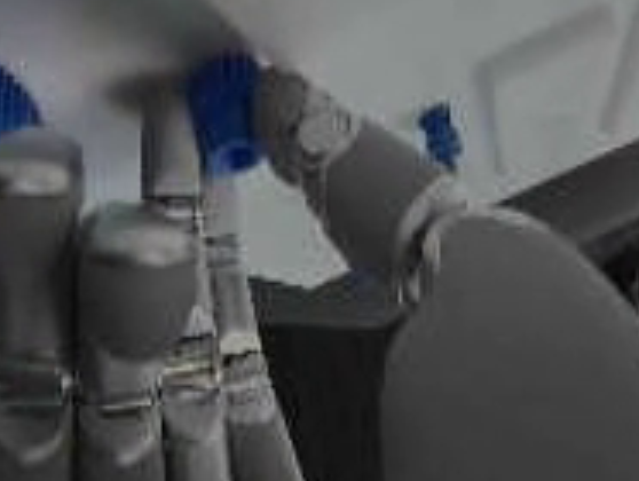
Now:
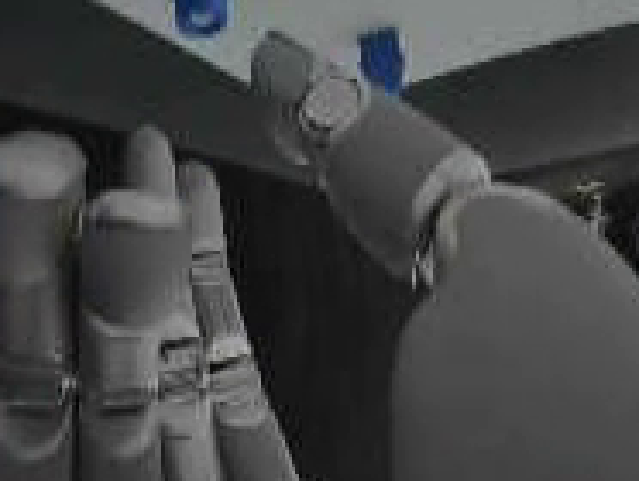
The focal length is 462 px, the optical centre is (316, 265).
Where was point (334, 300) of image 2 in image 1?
[346, 418]
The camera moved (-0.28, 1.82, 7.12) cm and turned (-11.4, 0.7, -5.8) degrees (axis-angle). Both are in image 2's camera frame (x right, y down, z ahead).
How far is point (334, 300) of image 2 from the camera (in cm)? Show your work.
Match in image 1: (346, 418)
Lens distortion: too large to triangulate
Depth ≈ 129.1 cm
